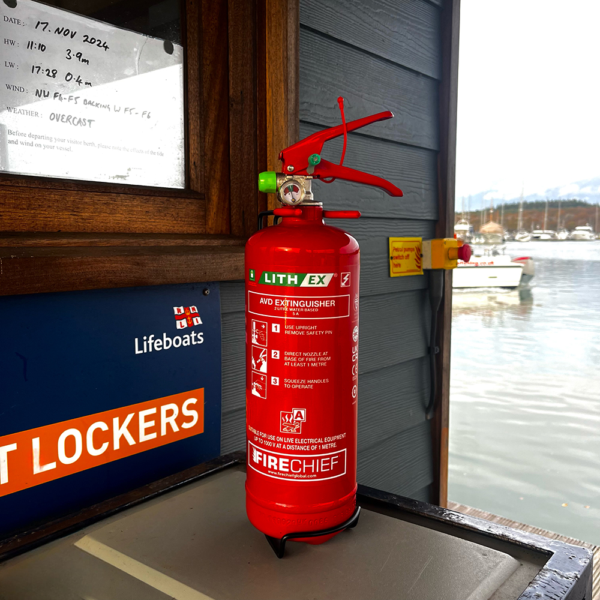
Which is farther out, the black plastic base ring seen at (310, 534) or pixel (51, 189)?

Pixel (51, 189), I'd say.

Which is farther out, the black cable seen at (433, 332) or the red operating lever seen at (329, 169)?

The black cable, I'd say.

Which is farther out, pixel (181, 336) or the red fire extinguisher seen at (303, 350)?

Pixel (181, 336), I'd say.

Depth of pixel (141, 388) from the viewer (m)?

It's roughly 0.917 m from the lens.

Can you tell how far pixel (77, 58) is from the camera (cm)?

Around 89.7 cm.

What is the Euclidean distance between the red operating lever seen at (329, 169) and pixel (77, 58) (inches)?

I get 12.9 in.

